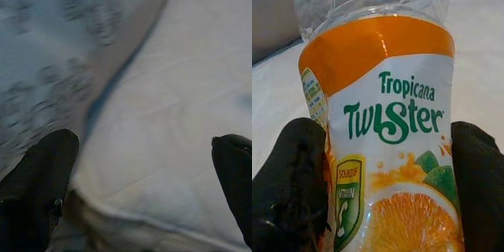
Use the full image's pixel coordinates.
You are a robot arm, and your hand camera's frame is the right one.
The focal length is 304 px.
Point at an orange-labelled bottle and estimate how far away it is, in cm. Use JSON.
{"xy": [392, 154], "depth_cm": 7.0}
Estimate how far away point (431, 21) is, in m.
0.086
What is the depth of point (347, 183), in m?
0.072
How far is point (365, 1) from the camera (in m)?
0.093
